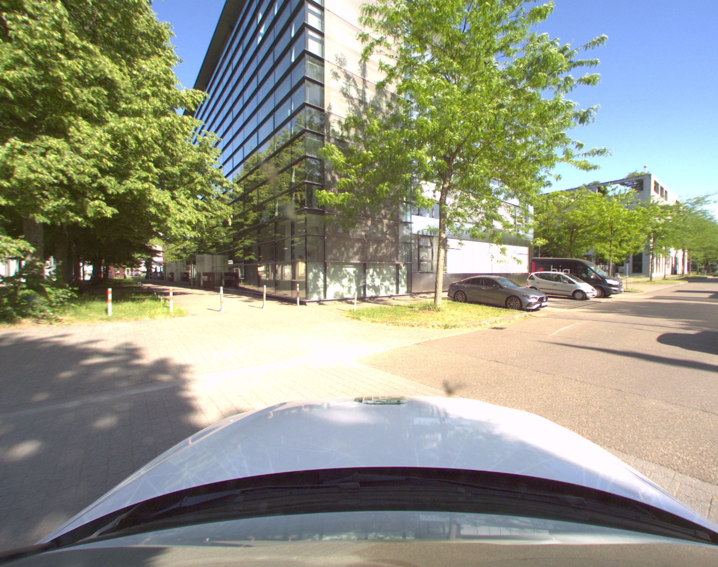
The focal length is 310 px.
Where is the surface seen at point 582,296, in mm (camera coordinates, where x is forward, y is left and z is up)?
(17214, -12844, -735)

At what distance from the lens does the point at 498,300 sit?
13.6 m

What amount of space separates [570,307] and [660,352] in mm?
8597

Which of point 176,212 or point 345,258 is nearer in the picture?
point 176,212

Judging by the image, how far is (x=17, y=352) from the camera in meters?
6.23

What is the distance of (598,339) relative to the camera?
738 cm

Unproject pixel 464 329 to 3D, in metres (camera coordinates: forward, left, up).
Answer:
(9.08, -3.15, -1.35)

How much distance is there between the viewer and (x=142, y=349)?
658cm

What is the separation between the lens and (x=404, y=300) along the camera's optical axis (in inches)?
612

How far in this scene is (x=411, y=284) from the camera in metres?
17.1

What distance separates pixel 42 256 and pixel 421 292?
15598mm

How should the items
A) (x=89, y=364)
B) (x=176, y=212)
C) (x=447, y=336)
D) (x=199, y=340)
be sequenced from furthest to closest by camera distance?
(x=176, y=212) > (x=447, y=336) > (x=199, y=340) > (x=89, y=364)

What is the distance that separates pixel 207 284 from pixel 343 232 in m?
15.6

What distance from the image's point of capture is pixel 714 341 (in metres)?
7.17

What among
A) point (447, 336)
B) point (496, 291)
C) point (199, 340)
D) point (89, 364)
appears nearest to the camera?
point (89, 364)

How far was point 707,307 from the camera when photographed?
1340 centimetres

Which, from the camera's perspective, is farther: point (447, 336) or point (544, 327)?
point (544, 327)

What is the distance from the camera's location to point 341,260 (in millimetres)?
14129

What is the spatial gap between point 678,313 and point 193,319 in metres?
17.6

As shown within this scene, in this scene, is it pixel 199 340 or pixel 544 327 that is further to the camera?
pixel 544 327

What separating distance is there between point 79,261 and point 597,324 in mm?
24755

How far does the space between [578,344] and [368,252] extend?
383 inches

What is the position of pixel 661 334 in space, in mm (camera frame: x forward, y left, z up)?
(7905, -8077, -1337)
